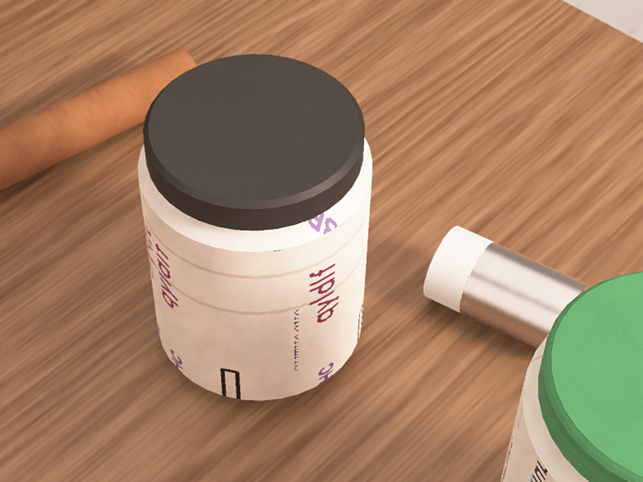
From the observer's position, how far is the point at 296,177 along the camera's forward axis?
0.437 metres

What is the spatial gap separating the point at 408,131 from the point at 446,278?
4.56 inches

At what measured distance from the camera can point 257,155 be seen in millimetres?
443

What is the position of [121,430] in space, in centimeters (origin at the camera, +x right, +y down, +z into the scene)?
(-7.9, 7.5, 50.6)

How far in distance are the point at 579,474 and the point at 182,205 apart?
16.4 centimetres

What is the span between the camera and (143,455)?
19.63 inches

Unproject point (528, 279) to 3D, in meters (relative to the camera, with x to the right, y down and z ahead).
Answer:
(0.084, 0.016, 0.518)

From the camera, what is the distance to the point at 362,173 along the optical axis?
0.462 m

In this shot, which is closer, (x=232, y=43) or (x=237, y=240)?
(x=237, y=240)

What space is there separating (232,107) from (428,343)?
0.142m

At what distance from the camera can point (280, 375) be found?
49.8 cm

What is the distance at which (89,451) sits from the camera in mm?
500

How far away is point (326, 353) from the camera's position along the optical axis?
19.77 inches

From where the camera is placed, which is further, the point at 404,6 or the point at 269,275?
the point at 404,6

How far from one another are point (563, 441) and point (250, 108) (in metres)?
0.173

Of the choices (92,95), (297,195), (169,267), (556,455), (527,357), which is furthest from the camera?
(92,95)

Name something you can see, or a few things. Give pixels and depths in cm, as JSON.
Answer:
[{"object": "battery", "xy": [498, 286], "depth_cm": 51.9}]

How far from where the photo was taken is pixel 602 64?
25.79 inches
